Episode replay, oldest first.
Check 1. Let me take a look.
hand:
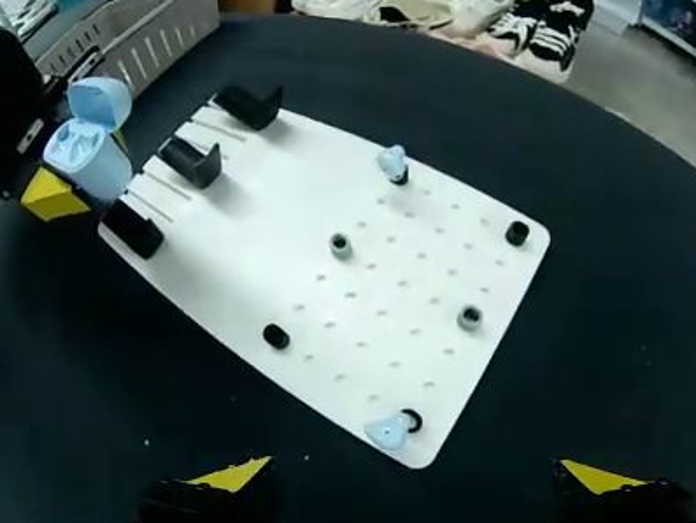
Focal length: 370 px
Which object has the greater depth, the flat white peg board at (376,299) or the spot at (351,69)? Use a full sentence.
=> Between the flat white peg board at (376,299) and the spot at (351,69), the one lying at greater depth is the spot at (351,69).
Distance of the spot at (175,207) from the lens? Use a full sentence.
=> The spot at (175,207) has a depth from the camera of 247 mm.
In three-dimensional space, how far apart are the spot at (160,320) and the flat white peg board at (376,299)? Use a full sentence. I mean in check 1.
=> A straight line from the spot at (160,320) to the flat white peg board at (376,299) would be 142 mm long.
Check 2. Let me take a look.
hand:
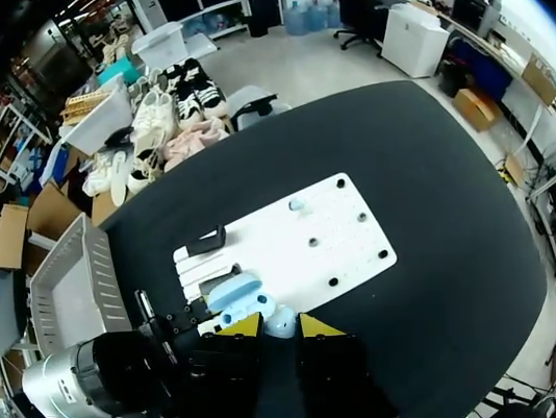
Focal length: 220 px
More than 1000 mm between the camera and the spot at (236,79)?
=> Yes.
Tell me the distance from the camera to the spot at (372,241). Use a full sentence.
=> Looking through the camera, the spot at (372,241) is about 285 mm away.
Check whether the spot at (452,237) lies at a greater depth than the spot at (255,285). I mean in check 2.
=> Yes.
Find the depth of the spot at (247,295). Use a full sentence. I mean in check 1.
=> Looking through the camera, the spot at (247,295) is about 207 mm away.
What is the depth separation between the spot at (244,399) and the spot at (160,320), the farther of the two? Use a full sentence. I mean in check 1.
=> With the spot at (244,399) set to zero depth, the spot at (160,320) sits at 29 mm.
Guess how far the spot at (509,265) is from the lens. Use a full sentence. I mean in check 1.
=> The image puts the spot at (509,265) at a depth of 195 mm.
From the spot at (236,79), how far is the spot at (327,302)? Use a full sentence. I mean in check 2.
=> The segment joining the spot at (236,79) and the spot at (327,302) has a length of 2055 mm.
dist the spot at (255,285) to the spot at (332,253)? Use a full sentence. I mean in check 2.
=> The spot at (255,285) and the spot at (332,253) are 151 mm apart.
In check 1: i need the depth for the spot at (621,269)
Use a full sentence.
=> The spot at (621,269) appears at a camera distance of 193 mm.
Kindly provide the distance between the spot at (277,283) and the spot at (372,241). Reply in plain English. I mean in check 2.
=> Straight-line distance, the spot at (277,283) to the spot at (372,241): 143 mm.
